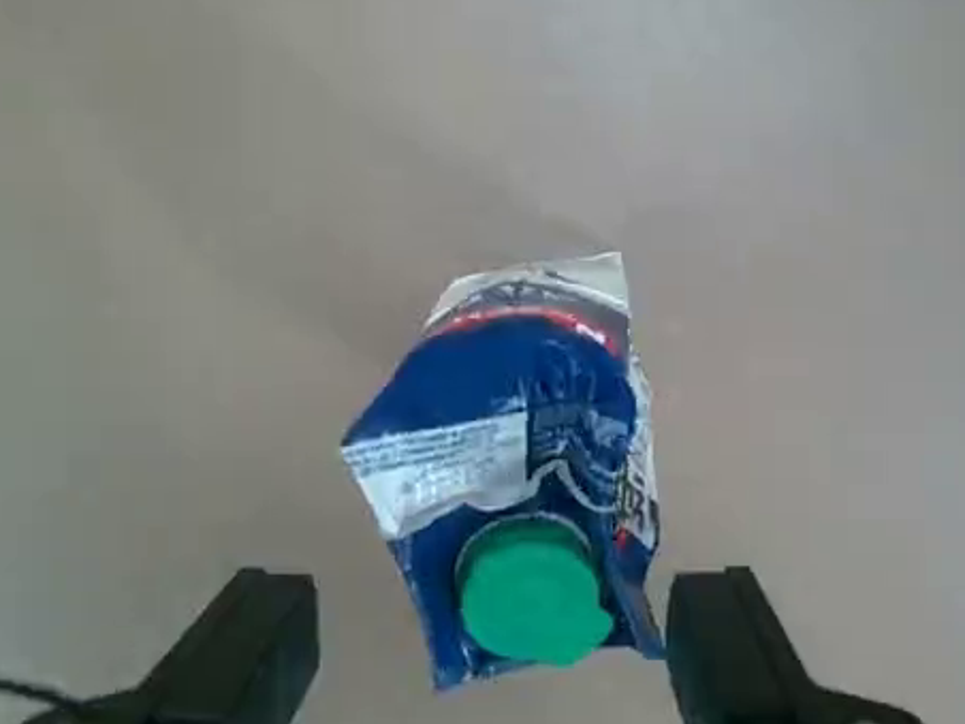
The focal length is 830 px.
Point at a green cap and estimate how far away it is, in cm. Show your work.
Position in the image: (532, 590)
Edges: (460, 593), (598, 593)
Span in the image = 598 - 460 = 138 px
Physical span ≈ 2.9 cm
Depth = focal length × physical span / span in the image = 830 × 2.9 / 138 = 17.4 cm
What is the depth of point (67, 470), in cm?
37.0
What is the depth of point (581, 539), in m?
0.17
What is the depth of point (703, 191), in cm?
34.5
